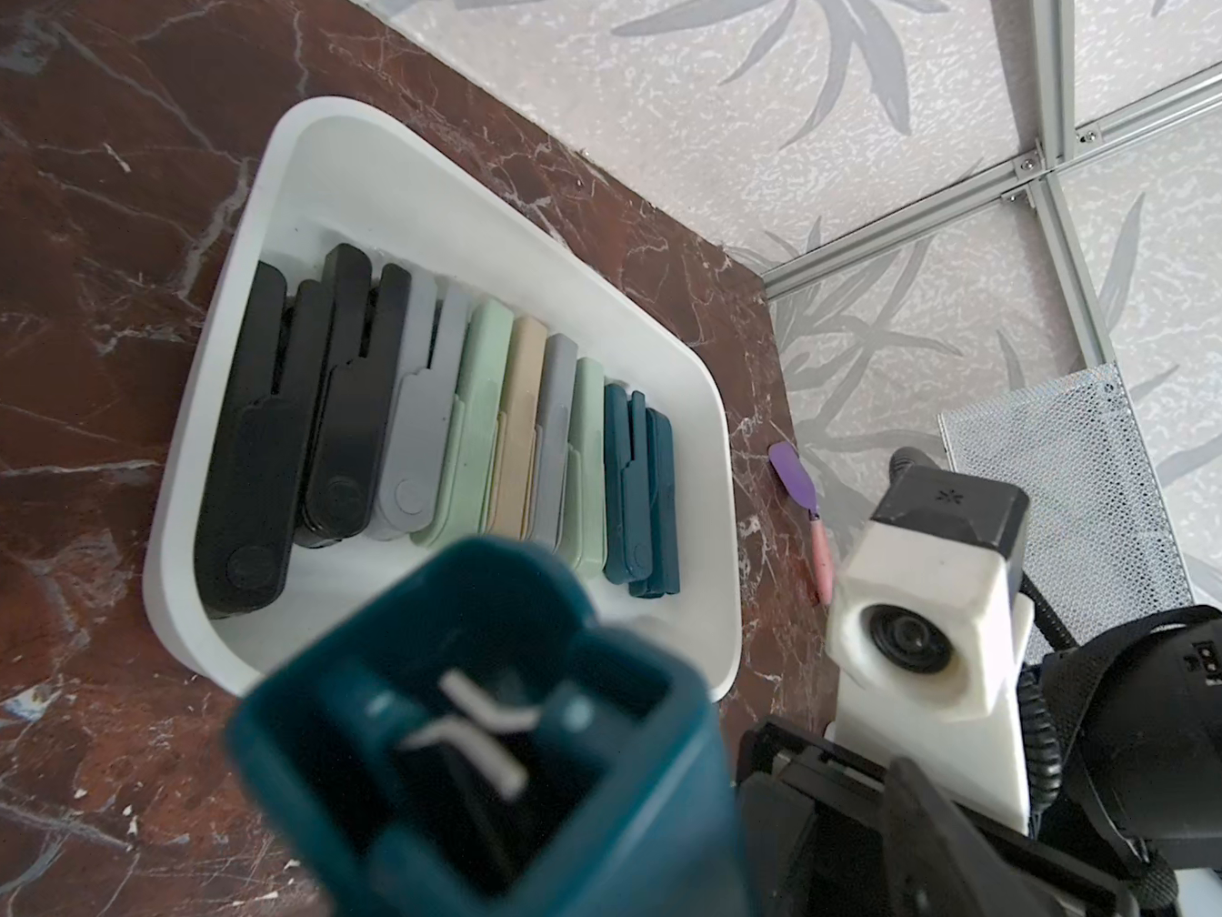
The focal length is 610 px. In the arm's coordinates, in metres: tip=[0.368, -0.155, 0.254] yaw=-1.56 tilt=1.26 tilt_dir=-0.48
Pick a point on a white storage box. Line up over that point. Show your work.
White storage box: at (354, 182)
Where the gripper would land: (113, 807)
Offset right in the picture ≈ -0.014 m (measured in the arm's xy plane; from this camera angle, the point appears right of the landing spot)
Offset up in the picture ≈ 0.255 m
Picture right, in the arm's axes = (cos(yaw), sin(yaw)) = (cos(-1.56), sin(-1.56)) = (0.011, -1.000)
Picture up, in the arm's axes = (-sin(yaw), cos(yaw)) = (1.000, 0.011)
Move = offset right × picture right + offset up × picture up = -0.014 × (0.011, -1.000) + 0.255 × (1.000, 0.011) = (0.255, 0.017) m
New position = tip + move = (0.368, -0.155) + (0.255, 0.017) = (0.623, -0.138) m
Length of the move = √(0.255² + 0.017²) = 0.256 m
Lined up to begin with (within 0.02 m)? 0.256 ≥ 0.02, so no
